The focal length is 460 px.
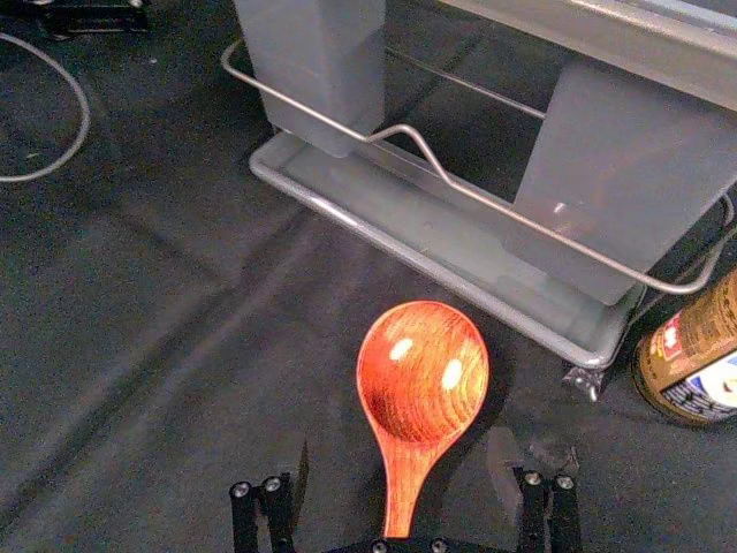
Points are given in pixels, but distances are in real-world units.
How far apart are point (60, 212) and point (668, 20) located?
1.061ft

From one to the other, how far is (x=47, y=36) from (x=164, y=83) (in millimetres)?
109

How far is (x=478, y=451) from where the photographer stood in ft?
0.707

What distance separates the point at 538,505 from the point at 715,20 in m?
0.130

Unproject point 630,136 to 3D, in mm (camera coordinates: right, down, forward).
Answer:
(81, -43, 138)

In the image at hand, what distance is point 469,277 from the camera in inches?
10.01

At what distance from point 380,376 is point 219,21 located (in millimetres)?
344

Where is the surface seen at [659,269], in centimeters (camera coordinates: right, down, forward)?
(16.9, -0.5, 26.1)

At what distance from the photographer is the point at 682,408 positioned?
20.0cm

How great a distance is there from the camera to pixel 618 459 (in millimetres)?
211

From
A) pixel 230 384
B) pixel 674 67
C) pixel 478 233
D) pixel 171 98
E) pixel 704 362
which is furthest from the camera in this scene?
pixel 171 98

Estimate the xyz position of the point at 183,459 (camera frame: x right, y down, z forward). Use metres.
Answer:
(-0.089, 0.088, 0.218)

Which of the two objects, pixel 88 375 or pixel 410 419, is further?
pixel 88 375

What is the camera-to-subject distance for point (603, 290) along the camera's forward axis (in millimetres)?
196

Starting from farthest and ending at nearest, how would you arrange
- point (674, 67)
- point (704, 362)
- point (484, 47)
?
point (484, 47), point (704, 362), point (674, 67)

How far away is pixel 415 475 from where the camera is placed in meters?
0.193

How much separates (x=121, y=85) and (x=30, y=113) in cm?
6.6

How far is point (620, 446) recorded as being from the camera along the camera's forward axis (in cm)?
21.3

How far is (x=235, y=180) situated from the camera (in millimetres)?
298

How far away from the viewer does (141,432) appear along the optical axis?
0.735 feet

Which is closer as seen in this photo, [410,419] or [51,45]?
[410,419]

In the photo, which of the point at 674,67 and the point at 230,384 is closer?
the point at 674,67

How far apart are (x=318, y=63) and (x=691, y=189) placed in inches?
6.05
